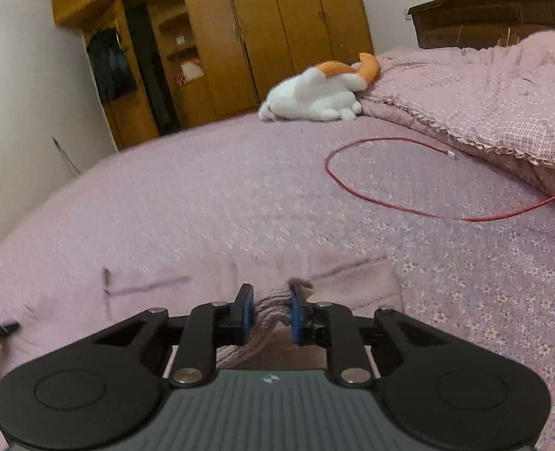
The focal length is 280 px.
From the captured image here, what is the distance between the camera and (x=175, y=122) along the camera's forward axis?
2890 millimetres

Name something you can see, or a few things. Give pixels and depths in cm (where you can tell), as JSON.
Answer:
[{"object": "looped red cable", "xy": [407, 199]}, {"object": "plush toy", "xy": [319, 95], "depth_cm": 86.5}]

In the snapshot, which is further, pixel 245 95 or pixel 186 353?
pixel 245 95

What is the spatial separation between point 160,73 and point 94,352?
3431 mm

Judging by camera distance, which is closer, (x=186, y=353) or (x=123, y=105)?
(x=186, y=353)

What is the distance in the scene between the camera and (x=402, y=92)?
71.3cm

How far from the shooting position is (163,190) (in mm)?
604

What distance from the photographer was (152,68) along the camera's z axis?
263.2 cm

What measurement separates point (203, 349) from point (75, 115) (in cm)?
336.4

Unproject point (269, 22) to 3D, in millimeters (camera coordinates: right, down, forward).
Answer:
(-67, -1880, 2147)

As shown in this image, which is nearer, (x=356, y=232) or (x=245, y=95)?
(x=356, y=232)

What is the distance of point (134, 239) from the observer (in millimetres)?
431

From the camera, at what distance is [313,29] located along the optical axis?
2.221 metres

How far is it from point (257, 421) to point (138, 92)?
10.579 ft

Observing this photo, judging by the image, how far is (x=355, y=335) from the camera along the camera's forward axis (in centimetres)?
7.6

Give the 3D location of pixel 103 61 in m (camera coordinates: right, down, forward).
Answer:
(-1.849, -1.760, 2.253)

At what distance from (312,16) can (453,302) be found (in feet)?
9.271

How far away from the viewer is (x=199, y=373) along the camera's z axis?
5.7 centimetres
